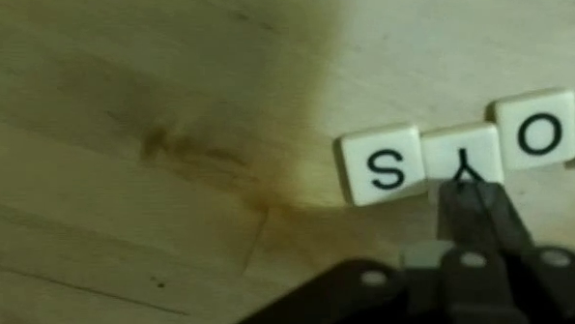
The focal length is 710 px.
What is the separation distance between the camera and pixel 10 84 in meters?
0.17

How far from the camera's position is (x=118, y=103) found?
167 millimetres

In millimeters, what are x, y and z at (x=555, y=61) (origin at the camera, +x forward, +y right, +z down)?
(161, 62, -23)

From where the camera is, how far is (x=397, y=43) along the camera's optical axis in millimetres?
159

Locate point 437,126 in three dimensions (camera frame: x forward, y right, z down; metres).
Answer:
(0.170, 0.037, -0.009)

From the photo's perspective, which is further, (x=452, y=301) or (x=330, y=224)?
(x=330, y=224)

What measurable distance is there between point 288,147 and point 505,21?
0.06 meters

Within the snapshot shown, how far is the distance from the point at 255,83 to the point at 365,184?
37mm

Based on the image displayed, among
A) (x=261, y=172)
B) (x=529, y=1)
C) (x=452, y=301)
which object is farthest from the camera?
(x=261, y=172)

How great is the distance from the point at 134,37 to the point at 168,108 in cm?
1.8

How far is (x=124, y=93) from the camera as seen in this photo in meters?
0.17

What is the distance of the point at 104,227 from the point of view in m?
0.18

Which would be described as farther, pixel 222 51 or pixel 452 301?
pixel 222 51

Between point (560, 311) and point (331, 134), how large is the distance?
7.7 centimetres

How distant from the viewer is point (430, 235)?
0.19 metres

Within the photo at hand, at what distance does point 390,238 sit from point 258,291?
0.04 m

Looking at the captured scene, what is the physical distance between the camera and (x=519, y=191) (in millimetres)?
178

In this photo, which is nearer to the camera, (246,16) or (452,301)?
(452,301)

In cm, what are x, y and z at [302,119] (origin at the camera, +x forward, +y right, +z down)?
(16.9, 0.4, -1.0)

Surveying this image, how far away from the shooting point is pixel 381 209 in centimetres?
18.2

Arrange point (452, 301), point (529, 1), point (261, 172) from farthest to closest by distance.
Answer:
point (261, 172)
point (529, 1)
point (452, 301)

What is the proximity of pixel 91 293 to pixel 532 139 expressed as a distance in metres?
0.12

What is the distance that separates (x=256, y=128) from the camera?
17.0 cm
